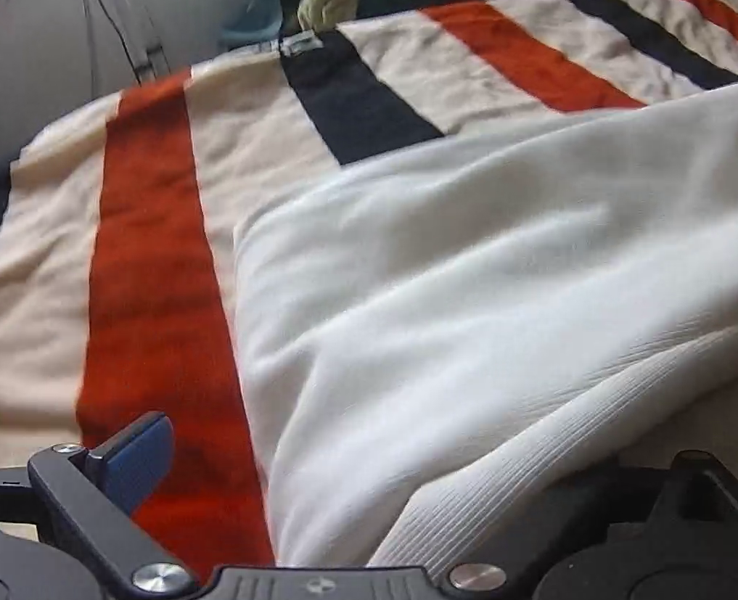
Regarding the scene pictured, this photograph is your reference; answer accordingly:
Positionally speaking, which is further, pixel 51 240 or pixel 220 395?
pixel 51 240

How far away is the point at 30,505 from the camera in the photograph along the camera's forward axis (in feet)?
0.273

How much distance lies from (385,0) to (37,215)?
105.9 centimetres

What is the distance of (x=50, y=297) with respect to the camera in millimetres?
333

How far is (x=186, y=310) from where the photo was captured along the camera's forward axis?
31.4 cm

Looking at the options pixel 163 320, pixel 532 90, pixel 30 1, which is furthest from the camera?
pixel 30 1

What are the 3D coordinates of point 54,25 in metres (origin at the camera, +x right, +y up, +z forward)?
(-0.949, 0.848, 1.306)

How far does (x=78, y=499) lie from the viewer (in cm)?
7.7

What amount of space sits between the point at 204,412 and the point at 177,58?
1.587m

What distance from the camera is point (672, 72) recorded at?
19.86 inches

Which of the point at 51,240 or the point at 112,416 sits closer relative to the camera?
the point at 112,416

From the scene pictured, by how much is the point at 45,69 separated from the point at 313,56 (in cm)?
128.2

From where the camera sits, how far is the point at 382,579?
0.207 feet

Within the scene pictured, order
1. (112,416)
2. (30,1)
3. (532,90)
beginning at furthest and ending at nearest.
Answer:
(30,1)
(532,90)
(112,416)

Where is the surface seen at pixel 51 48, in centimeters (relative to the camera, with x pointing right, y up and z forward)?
(-96.8, 78.3, 134.1)

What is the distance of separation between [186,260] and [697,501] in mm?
337

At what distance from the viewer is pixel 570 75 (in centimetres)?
50.2

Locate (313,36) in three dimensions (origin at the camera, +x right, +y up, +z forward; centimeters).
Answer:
(-6.8, 34.3, 64.8)

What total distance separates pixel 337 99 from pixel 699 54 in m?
0.469

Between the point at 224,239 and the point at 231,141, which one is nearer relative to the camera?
the point at 224,239

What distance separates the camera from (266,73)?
58.3 centimetres

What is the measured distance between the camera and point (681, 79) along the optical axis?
491 mm

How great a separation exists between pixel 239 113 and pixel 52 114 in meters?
1.328
